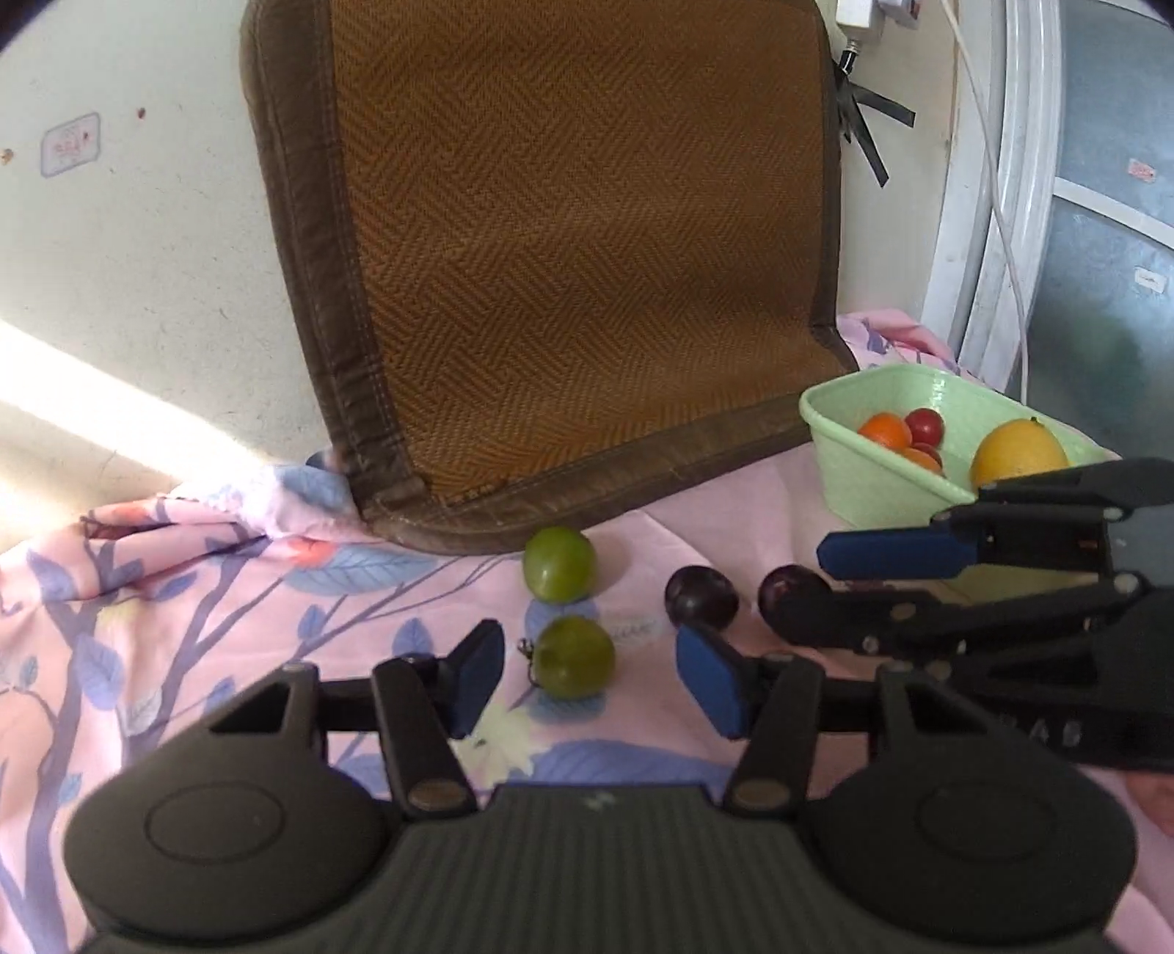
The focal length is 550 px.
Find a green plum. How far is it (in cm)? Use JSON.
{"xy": [560, 558], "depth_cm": 20.1}
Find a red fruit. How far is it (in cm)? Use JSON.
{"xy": [927, 425], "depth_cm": 30.6}
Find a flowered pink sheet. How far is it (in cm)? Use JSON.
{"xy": [136, 617], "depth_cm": 17.7}
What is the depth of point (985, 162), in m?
0.409
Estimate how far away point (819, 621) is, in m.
0.152
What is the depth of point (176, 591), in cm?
19.9
